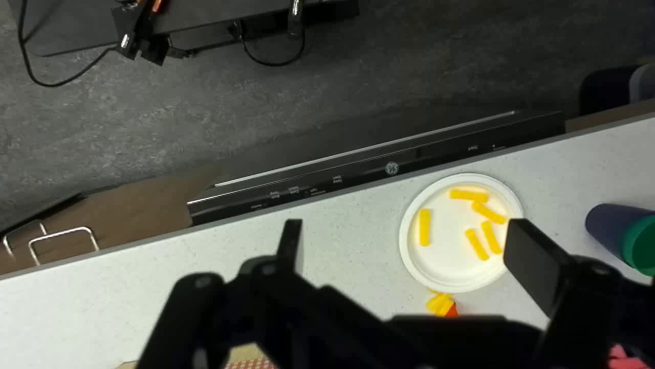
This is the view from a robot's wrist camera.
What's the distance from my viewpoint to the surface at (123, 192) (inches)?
46.3 inches
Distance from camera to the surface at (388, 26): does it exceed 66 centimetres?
yes
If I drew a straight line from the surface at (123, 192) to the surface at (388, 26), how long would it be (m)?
1.051 metres
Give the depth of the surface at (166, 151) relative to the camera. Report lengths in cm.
142.9 centimetres
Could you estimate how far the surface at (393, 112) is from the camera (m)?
1.416 metres
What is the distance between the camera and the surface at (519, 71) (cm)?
140.4 centimetres
